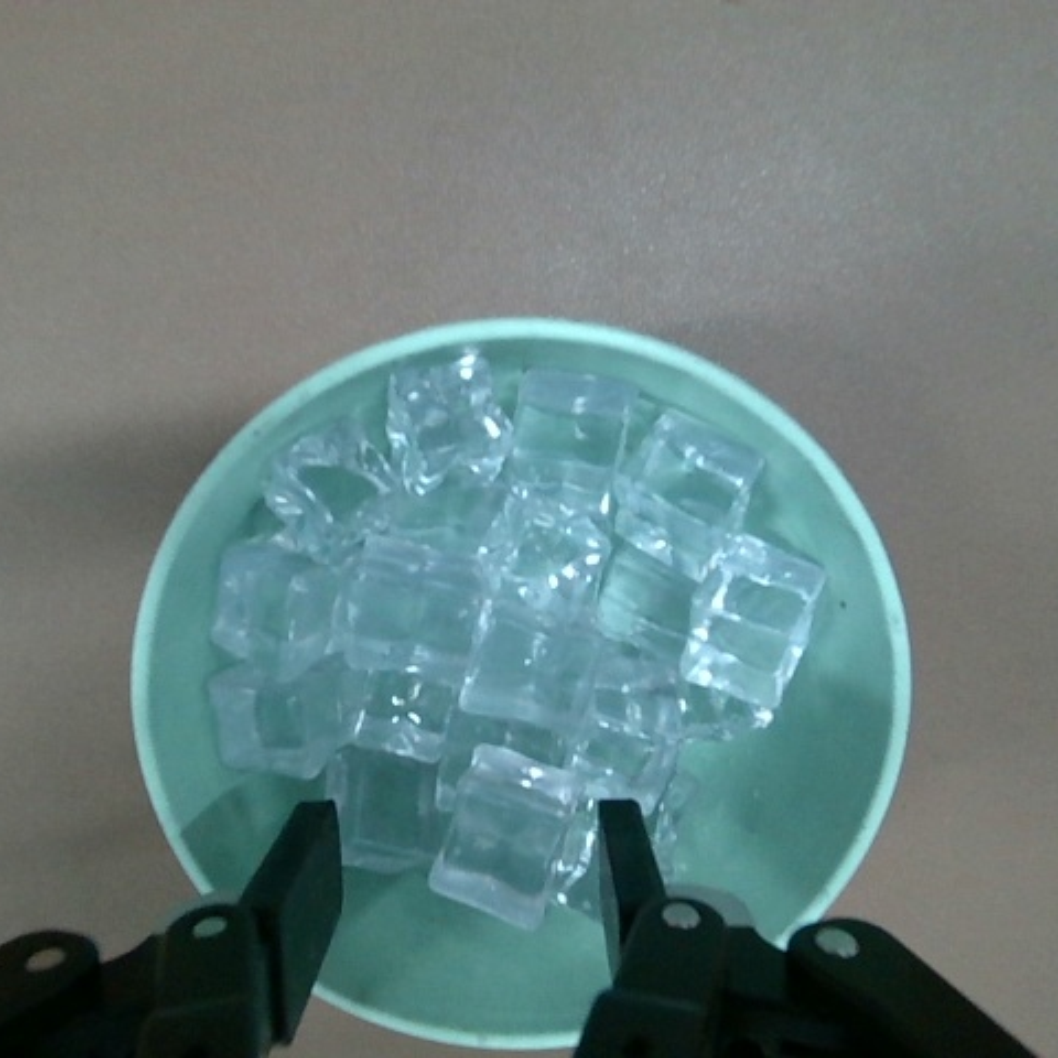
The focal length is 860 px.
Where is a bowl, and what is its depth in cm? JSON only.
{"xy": [794, 794], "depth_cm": 16.8}
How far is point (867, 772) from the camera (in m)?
0.15
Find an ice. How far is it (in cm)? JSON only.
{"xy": [514, 803], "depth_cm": 16.8}
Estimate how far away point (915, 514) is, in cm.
19.6
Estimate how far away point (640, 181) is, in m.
0.18
